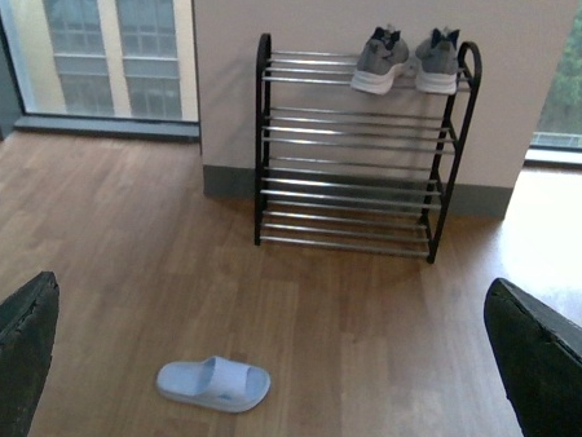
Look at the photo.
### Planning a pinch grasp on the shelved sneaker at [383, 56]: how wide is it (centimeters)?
I'd say 9.8 cm.

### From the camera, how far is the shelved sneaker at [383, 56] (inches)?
That's 42.2 in.

